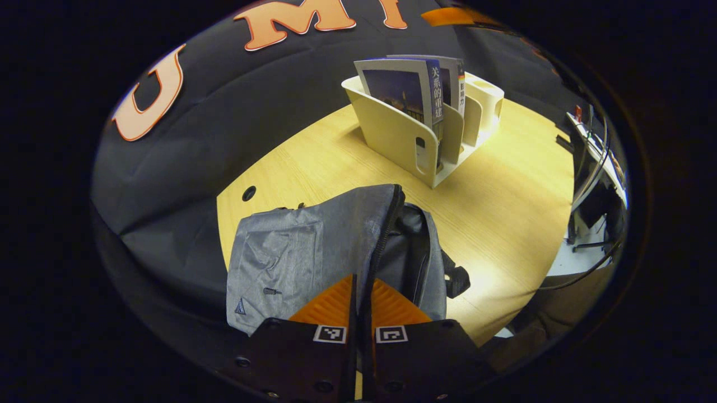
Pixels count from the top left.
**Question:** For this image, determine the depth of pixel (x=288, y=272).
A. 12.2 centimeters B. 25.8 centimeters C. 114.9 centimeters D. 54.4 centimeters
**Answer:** B. 25.8 centimeters

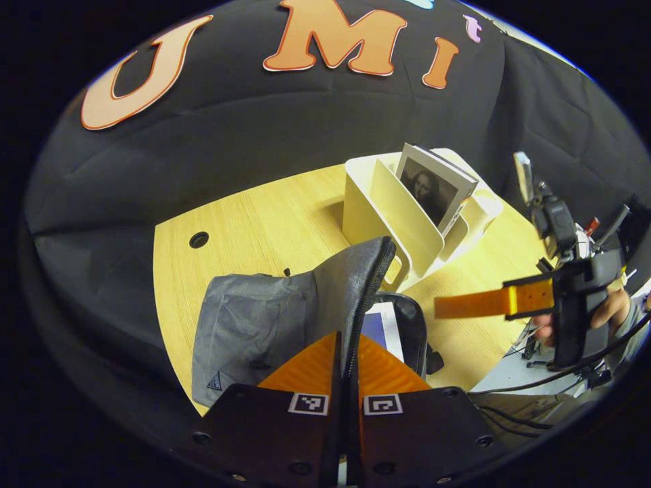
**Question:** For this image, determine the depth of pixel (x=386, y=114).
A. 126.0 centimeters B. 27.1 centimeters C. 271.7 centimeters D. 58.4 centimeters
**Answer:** D. 58.4 centimeters

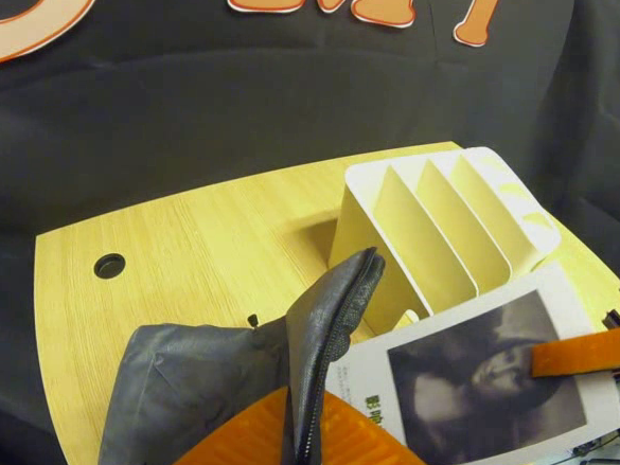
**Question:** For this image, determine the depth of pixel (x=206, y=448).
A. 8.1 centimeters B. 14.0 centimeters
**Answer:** A. 8.1 centimeters

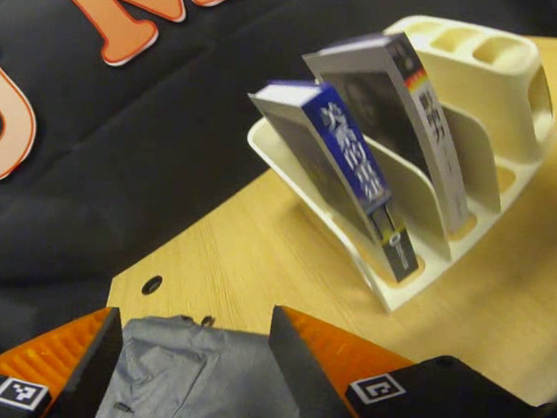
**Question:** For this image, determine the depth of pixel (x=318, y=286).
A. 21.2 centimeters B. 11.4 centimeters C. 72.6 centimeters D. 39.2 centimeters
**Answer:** D. 39.2 centimeters

